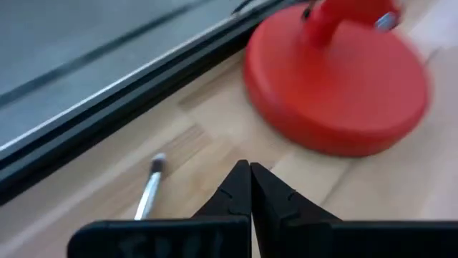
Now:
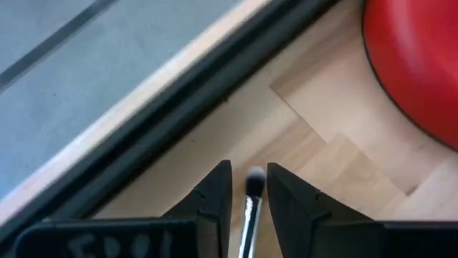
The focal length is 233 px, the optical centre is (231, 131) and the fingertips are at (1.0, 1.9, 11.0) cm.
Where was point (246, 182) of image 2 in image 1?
[153, 162]
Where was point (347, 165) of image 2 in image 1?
[225, 155]
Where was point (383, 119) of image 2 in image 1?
[253, 126]
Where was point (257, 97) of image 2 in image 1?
[167, 111]
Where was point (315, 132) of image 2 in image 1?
[204, 134]
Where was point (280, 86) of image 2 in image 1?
[185, 103]
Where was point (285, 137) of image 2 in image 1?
[184, 136]
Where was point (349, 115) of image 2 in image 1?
[230, 123]
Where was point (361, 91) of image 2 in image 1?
[239, 109]
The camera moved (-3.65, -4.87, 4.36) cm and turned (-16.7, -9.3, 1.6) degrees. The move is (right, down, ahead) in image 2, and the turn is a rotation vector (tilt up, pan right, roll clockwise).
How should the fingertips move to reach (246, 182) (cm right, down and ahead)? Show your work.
Match in image 1: (153, 162)
Lens distortion: small
Without the rotation = (153, 162) rotated by (16.7, 9.3, -1.6) degrees = (193, 95)
Shift in y = 95 − 182 = -87 px
Pixels from centre = 95 − 131 = -36 px
Depth = (focal length × move down − pixels from centre × move ahead) / shift = (233 × (-4.87) − (-36) × 4.36) / (-87) = (-1134.71 − (-156.96)) / (-87) = -977.75 / (-87) = 11.2 cm
Right of the camera = (x − centre x) × depth / focal length = (246 − 231) × 11.2 / 233 = 0.7 cm
Down from the camera = (y − centre y) × depth / focal length = (182 − 131) × 11.2 / 233 = 2.5 cm
From the fingertips = (right, down, depth) − fingertips = (0.7, 2.5, 11.2) − (1.0, 1.9, 11.0) = (-0.3, 0.6, 0.2) cm
If I closed now, would that point be between the fingertips? yes
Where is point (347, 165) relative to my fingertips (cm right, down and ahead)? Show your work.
Match in image 1: (225, 155)
Lens distortion: small
Without the rotation = (225, 155) rotated by (16.7, 9.3, -1.6) degrees = (263, 86)
Shift in x = 263 − 347 = -84 px
Pixels from centre = 263 − 231 = 32 px
Depth = (focal length × move right − pixels from centre × move ahead) / shift = (233 × (-3.65) − 32 × 4.36) / (-84) = (-850.45 − 139.52) / (-84) = -989.97 / (-84) = 11.8 cm
Right of the camera = (x − centre x) × depth / focal length = (347 − 231) × 11.8 / 233 = 5.9 cm
Down from the camera = (y − centre y) × depth / focal length = (165 − 131) × 11.8 / 233 = 1.7 cm
From the fingertips = (right, down, depth) − fingertips = (5.9, 1.7, 11.8) − (1.0, 1.9, 11.0) = (4.9, -0.2, 0.8) cm
If I closed now, would that point be between the fingertips? maybe
